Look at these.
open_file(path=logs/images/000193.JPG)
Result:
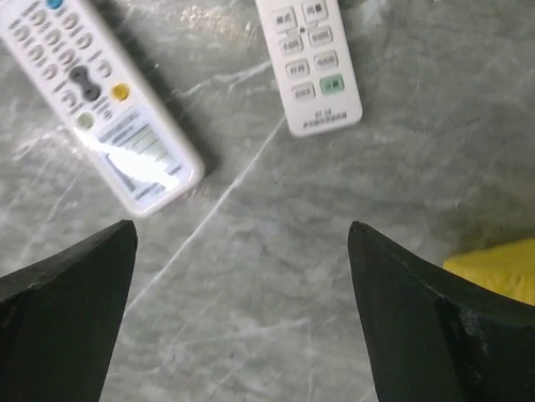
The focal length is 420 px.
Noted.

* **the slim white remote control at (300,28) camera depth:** 7.4 in
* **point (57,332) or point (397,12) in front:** point (57,332)
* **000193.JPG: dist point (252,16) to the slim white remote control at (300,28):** 1.3 in
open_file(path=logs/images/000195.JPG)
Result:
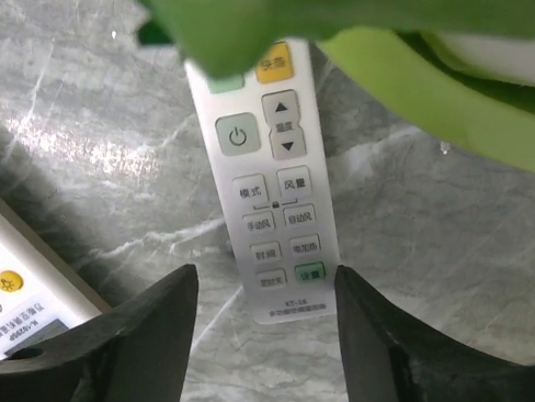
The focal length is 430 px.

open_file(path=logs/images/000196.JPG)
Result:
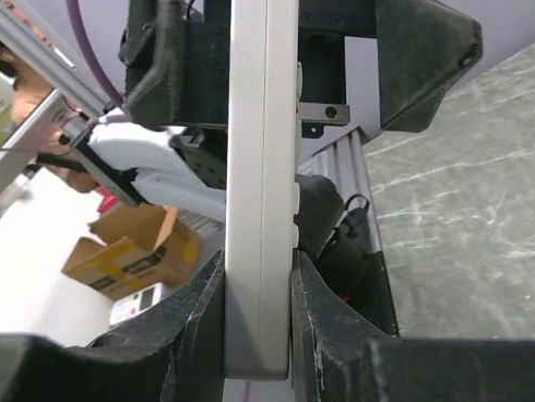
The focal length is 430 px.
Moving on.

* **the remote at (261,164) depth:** 4.8 in
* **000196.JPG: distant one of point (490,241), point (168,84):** point (490,241)
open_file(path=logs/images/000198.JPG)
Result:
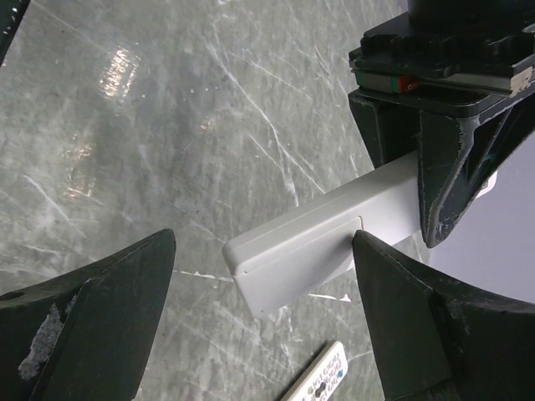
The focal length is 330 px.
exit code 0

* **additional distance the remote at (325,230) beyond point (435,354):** 2.7 in
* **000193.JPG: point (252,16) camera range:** 8.1 in
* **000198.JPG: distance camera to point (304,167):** 15.3 in
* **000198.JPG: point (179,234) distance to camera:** 10.8 in
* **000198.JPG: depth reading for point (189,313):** 11.1 in
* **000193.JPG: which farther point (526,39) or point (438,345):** point (526,39)
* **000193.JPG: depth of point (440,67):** 7.9 in
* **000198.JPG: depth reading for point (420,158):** 5.5 in
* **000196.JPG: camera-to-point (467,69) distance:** 5.5 in
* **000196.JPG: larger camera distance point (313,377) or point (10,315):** point (10,315)
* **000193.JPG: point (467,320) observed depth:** 2.7 in
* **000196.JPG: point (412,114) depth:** 6.9 in
